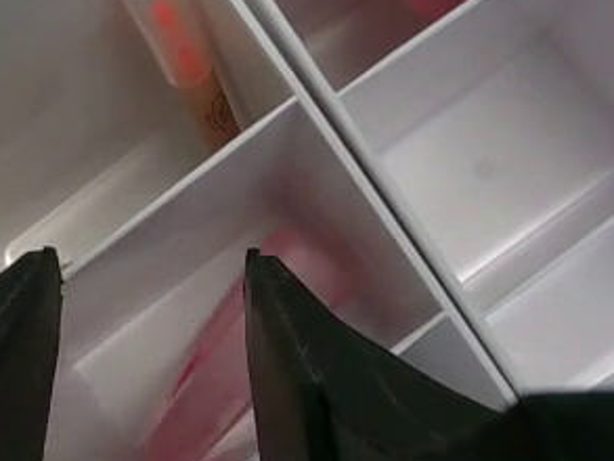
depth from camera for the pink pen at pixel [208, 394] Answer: roughly 25.1 cm
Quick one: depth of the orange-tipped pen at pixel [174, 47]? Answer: roughly 17.7 cm
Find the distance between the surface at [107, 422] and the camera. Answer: roughly 24.8 cm
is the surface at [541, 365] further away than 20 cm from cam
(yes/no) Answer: yes
